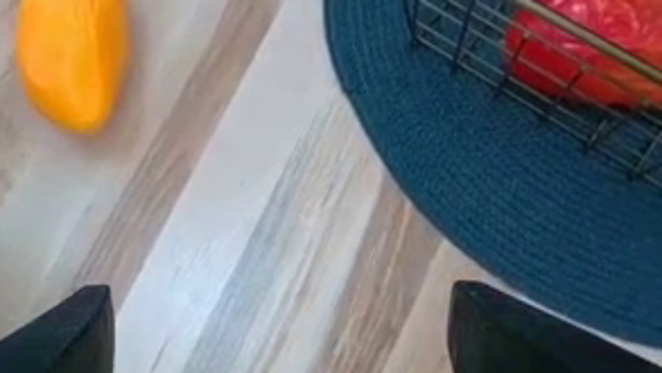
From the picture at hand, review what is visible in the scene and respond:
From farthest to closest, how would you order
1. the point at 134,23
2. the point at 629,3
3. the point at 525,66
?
the point at 134,23 > the point at 525,66 > the point at 629,3

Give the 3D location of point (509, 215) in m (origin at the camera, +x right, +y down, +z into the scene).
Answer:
(0.087, 0.015, 0.387)

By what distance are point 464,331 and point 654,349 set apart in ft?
0.988

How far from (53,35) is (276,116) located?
12.6 cm

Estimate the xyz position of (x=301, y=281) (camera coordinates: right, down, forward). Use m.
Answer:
(-0.017, 0.048, 0.376)

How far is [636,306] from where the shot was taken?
37.6 cm

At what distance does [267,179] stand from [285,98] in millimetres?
47

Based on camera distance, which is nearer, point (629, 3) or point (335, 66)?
point (629, 3)

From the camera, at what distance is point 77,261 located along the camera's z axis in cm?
37.5

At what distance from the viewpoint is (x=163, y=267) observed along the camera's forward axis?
0.375 m

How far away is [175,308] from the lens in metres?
0.370

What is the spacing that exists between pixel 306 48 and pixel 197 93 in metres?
0.066

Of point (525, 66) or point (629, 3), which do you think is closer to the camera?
point (629, 3)

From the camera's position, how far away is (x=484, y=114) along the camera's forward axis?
40.2 centimetres

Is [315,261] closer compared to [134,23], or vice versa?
[315,261]

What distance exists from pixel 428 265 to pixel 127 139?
17.4cm

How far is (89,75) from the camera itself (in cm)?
35.5

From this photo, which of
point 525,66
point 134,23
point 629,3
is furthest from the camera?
point 134,23

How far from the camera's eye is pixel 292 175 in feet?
1.283

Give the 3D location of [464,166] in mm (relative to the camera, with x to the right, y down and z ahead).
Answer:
(66, -10, 394)

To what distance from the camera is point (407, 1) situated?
1.375ft

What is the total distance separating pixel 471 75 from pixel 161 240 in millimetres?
187

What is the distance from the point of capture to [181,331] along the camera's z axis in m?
0.367
